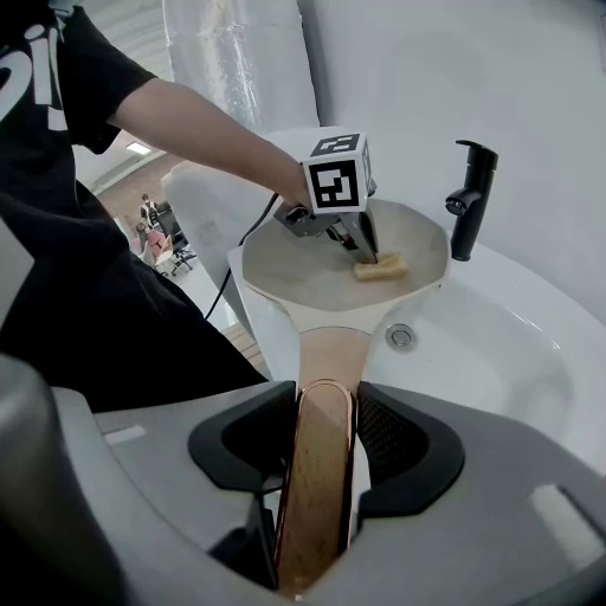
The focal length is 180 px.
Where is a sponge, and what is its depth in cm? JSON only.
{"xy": [389, 268], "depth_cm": 28.5}
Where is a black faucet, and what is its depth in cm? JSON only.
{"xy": [468, 202], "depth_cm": 15.4}
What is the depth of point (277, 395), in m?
0.08
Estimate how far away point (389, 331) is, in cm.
30.7
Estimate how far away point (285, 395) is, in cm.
9.1
